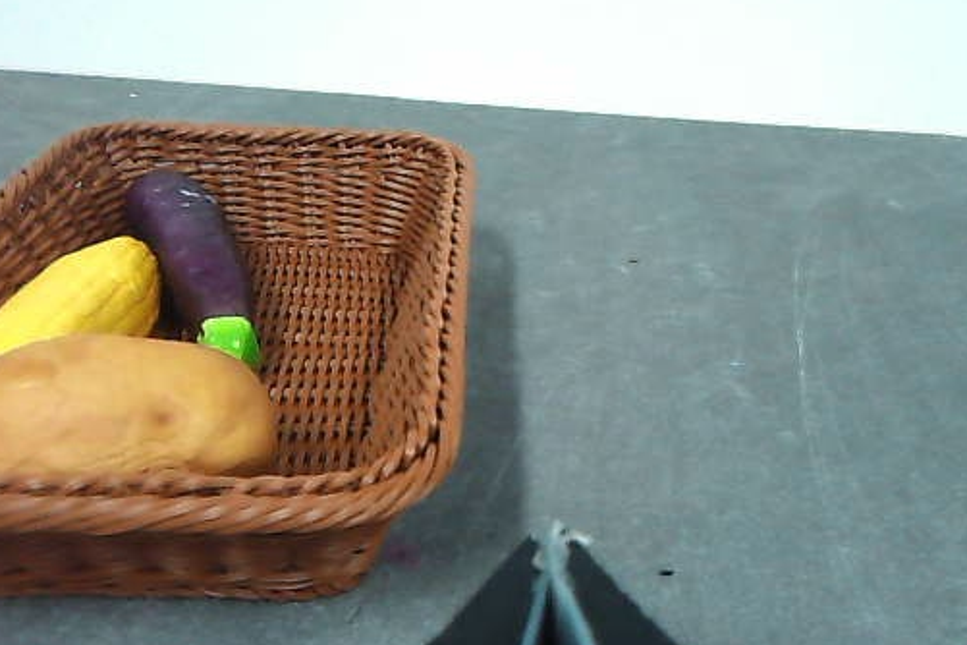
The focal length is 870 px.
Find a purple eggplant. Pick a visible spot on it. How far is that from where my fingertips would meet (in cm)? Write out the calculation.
Where the fingertips would meet: pixel (558, 555), depth ~ 13.4 cm
Purple eggplant: pixel (172, 215), depth ~ 37.4 cm
Forward = object depth - fingertip depth = 37.4 - 13.4 = 24.0 cm
Right of the fingertips ~ -16.5 cm
Down from the fingertips ~ -10.0 cm
Distance = sqrt(forward**2 + right**2 + down**2) = sqrt(24.0**2 + (-16.5)**2 + (-10.0)**2) = 30.8 cm
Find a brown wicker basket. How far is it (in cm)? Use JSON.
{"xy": [348, 221], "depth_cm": 44.9}
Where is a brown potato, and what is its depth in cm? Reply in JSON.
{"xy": [74, 404], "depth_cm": 23.6}
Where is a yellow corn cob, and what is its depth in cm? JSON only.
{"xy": [101, 288], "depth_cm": 32.2}
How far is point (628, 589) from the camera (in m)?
0.288
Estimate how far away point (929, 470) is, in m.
0.353
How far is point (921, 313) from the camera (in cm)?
46.4
